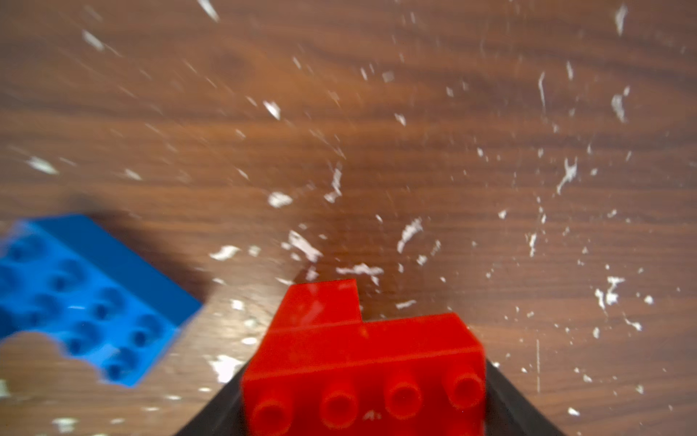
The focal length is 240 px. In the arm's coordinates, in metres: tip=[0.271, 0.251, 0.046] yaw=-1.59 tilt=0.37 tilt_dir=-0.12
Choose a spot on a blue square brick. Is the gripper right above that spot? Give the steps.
Blue square brick: at (81, 291)
Spot straight below the gripper: (358, 319)
Error right in the image ≈ -0.109 m
Error up in the image ≈ 0.024 m
Image right, in the arm's axes = (cos(yaw), sin(yaw)) = (cos(-1.59), sin(-1.59)) = (-0.019, -1.000)
Image up, in the arm's axes = (-sin(yaw), cos(yaw)) = (1.000, -0.019)
Move = error right × image right + error up × image up = -0.109 × (-0.019, -1.000) + 0.024 × (1.000, -0.019) = (0.026, 0.109) m
Goal = tip + move = (0.271, 0.251) + (0.026, 0.109) = (0.297, 0.360) m
Distance to move = √(0.026² + 0.109²) = 0.112 m
Lined up (within 0.02 m)? 0.112 ≥ 0.02, so no
